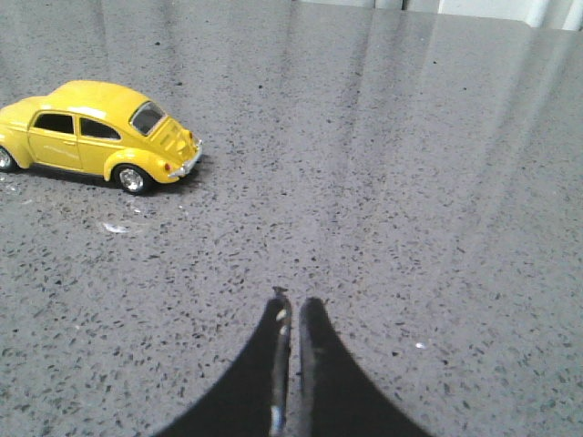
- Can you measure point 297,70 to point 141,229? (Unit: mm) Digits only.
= 228
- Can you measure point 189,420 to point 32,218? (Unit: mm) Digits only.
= 177
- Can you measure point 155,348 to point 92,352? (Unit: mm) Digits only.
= 21
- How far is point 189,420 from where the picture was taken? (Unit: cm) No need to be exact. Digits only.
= 6
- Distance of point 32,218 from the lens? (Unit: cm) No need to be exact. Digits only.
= 21
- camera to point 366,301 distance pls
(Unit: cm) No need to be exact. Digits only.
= 18
